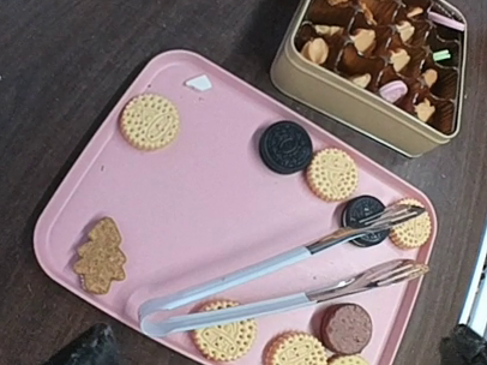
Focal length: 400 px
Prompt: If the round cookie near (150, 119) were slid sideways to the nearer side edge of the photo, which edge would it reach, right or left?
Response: left

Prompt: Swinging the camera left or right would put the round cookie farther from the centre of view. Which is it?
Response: right

